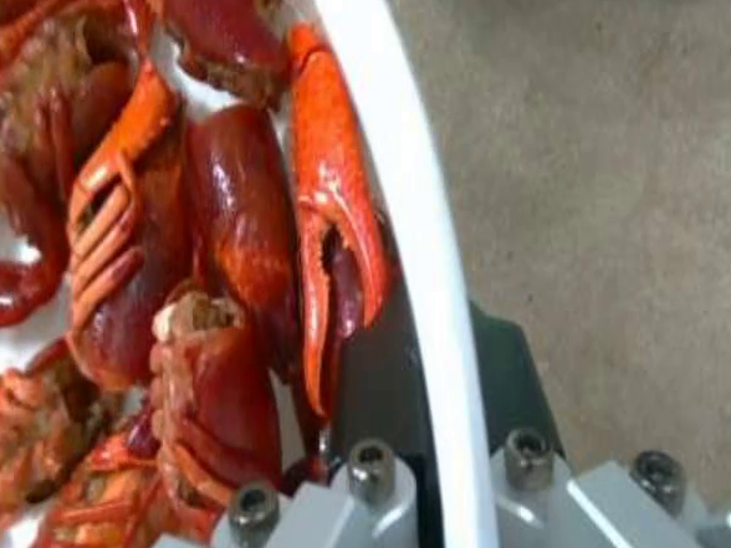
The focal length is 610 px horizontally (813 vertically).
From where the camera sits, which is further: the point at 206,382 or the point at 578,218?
the point at 578,218

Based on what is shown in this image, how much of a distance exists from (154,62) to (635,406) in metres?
0.650

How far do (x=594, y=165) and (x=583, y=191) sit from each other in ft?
0.083

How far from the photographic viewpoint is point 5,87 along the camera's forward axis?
0.586 feet

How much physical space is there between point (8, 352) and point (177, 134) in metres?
0.088

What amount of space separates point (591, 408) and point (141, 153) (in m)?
0.644

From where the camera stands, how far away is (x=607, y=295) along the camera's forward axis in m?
0.692

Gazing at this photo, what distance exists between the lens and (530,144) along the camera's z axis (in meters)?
0.719

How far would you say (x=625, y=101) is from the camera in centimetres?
67.9

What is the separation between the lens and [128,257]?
162mm

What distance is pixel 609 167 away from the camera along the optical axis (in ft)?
2.256

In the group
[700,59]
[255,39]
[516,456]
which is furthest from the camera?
[700,59]

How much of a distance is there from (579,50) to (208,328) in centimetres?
64.6

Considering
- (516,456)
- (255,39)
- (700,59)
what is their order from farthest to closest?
(700,59)
(255,39)
(516,456)

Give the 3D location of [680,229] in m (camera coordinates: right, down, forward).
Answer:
(0.349, -0.037, 0.662)

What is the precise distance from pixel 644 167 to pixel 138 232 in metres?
0.639

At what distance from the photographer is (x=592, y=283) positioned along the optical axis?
0.698 meters

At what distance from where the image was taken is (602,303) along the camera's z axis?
69.4 centimetres

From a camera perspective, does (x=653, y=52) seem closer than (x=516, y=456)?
No

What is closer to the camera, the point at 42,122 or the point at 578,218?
the point at 42,122

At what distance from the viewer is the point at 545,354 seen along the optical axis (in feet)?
2.355

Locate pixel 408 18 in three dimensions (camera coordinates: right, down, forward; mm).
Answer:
(56, -246, 772)

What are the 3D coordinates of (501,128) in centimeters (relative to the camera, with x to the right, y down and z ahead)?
(16.6, -13.2, 73.1)
